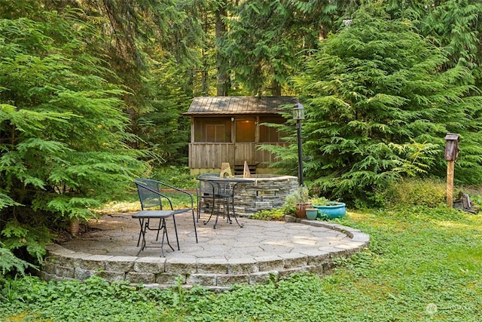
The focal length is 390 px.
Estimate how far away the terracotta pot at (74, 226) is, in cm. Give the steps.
Endpoints: (74, 218), (73, 236)
Actual size ≈ 23.6 cm
Size in the image = √((74 − 73)² + (236 − 218)²) = 18 px
Distance = focal length × actual size / size in the image = 390 × 23.6 / 18 = 511.3 cm
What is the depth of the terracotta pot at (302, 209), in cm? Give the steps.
Endpoints: (303, 202), (303, 218)
Actual size ≈ 27.9 cm
Size in the image = 218 − 202 = 16 px
Distance = focal length × actual size / size in the image = 390 × 27.9 / 16 = 680.1 cm
